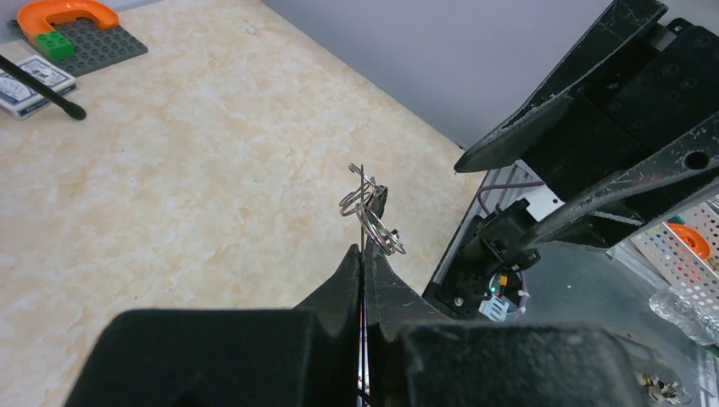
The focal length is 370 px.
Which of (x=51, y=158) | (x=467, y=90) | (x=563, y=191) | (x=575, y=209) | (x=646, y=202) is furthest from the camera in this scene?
(x=467, y=90)

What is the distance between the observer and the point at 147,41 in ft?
2.04

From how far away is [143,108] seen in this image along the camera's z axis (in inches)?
21.59

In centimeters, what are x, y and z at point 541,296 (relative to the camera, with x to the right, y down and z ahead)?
(30.4, 16.0, 62.8)

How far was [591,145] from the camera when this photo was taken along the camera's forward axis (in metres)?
0.20

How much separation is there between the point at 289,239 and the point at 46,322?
10.79 inches

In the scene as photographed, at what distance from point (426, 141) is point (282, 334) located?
739 mm

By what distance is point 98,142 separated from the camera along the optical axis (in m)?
0.49

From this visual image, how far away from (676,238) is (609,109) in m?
0.75

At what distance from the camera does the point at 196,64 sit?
635 mm

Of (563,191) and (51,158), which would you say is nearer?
(563,191)

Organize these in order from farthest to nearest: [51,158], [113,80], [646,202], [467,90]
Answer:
[467,90] → [113,80] → [51,158] → [646,202]

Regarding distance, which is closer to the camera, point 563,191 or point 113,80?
point 563,191

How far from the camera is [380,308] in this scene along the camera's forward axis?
3.17 inches

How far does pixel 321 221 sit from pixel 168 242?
8.15 inches

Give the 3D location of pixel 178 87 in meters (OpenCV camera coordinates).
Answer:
(-0.305, -0.189, 0.594)

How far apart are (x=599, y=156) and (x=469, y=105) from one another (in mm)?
611

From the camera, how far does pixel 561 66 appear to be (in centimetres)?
18.4

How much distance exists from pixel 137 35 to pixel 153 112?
0.18 meters

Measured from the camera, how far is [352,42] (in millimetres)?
823

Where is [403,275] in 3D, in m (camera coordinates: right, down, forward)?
(0.057, 0.107, 0.551)

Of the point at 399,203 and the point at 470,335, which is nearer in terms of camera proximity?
the point at 470,335

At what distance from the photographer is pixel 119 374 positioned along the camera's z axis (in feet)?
0.10
